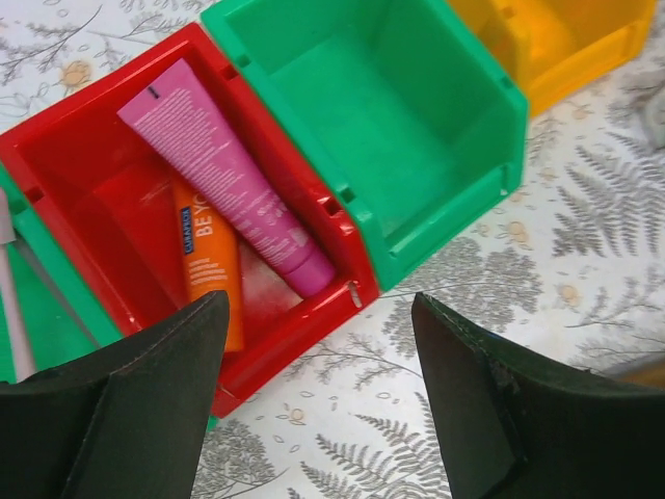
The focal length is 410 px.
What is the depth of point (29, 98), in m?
0.277
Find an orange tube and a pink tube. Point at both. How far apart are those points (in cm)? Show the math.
Orange tube: pixel (211, 255), depth ~ 23.9 cm
Pink tube: pixel (174, 113), depth ~ 21.9 cm
Gap across the image ~ 7.8 cm
Depth gap = 23.9 - 21.9 = 2.0 cm
Distance = sqrt(gap across the image**2 + depth gap**2) = sqrt(7.8**2 + 2.0**2) = 8.1 cm
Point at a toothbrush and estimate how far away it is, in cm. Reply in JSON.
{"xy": [22, 352], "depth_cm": 20.0}
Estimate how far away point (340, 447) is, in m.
0.266
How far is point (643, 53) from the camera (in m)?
0.325
